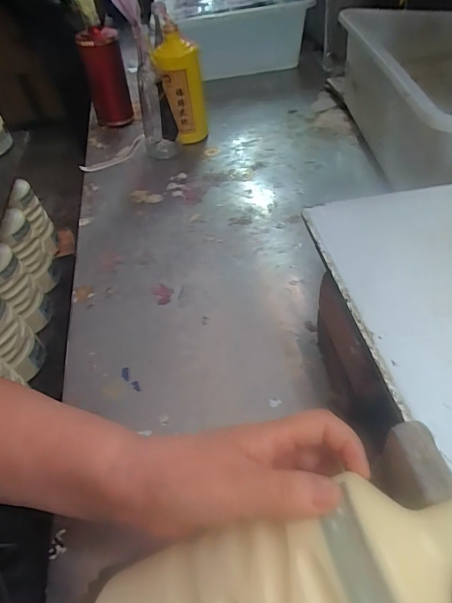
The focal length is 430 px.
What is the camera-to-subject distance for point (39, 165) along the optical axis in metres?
1.674

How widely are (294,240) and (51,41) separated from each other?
1.114 m

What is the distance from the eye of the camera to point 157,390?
1.528 feet

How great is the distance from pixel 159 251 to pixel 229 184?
7.92 inches

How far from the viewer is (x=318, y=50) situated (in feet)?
3.477

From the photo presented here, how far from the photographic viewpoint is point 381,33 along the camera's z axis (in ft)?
2.470

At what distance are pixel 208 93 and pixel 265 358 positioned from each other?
2.491 feet

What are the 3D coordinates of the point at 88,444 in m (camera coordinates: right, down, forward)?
(-0.088, 0.091, 0.271)

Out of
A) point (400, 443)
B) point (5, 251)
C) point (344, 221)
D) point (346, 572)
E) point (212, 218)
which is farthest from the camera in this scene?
point (5, 251)

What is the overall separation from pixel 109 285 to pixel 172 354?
0.520ft

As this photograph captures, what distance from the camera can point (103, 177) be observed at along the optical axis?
76.3 centimetres

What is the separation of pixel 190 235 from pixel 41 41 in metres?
1.082

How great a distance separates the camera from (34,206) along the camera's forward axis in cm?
93.7

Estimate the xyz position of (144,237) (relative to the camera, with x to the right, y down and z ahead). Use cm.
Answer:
(-12.3, -9.7, 64.3)

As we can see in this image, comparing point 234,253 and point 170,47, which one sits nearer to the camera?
point 234,253

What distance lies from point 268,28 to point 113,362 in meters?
0.827

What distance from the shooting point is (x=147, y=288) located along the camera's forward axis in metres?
0.577

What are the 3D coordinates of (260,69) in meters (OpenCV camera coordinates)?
(0.084, -0.566, 1.039)

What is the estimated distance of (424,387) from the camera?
0.996ft

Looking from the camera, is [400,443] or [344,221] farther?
[344,221]

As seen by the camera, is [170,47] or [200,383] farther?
[170,47]

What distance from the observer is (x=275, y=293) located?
1.812 feet

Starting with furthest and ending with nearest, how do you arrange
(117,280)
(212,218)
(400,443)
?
(212,218), (117,280), (400,443)
